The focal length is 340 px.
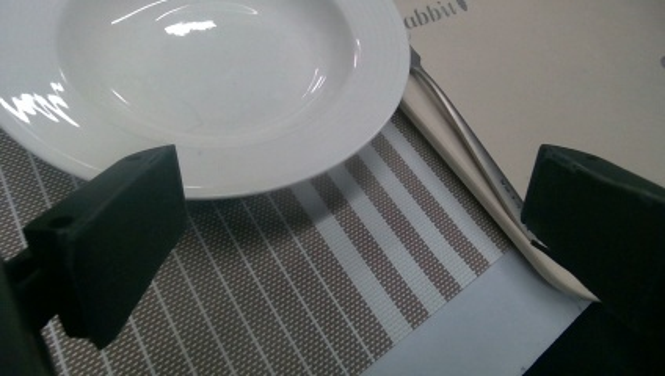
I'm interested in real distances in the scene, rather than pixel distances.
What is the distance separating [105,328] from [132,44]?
0.191 meters

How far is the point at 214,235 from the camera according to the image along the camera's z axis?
162 millimetres

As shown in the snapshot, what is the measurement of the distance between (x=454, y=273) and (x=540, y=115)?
0.141 metres

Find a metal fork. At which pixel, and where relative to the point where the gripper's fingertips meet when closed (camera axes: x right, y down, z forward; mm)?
(472, 137), offset (83, -27, 104)

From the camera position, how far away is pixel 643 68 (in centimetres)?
28.4

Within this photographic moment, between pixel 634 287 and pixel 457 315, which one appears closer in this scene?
pixel 634 287

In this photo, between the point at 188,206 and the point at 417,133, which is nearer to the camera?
the point at 188,206

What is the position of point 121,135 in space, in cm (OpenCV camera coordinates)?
(-9.4, -2.4, 15.1)

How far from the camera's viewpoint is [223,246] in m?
0.160

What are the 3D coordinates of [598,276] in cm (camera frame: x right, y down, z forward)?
(5.6, 1.9, 7.1)

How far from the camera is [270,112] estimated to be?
194 mm

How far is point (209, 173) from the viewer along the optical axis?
5.65 inches

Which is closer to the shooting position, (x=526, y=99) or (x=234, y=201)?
(x=234, y=201)

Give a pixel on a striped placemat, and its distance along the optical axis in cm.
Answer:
(298, 274), 16.0 cm

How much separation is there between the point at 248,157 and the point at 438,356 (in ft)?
0.410

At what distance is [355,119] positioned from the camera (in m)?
0.172

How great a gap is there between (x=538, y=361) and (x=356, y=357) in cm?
8.9

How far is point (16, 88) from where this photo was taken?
5.76 inches

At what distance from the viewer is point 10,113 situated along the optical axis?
0.456 ft

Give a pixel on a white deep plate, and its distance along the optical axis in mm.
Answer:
(212,86), 196 mm
